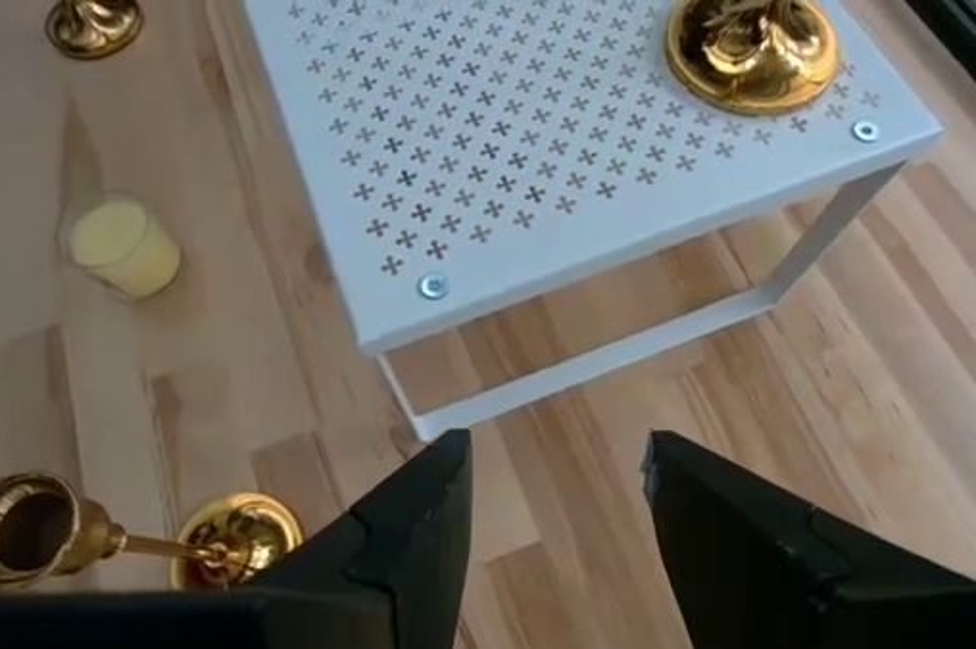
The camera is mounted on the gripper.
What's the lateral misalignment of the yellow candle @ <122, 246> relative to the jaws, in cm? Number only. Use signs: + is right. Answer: -22.7
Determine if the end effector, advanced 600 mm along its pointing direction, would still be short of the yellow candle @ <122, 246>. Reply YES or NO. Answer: NO
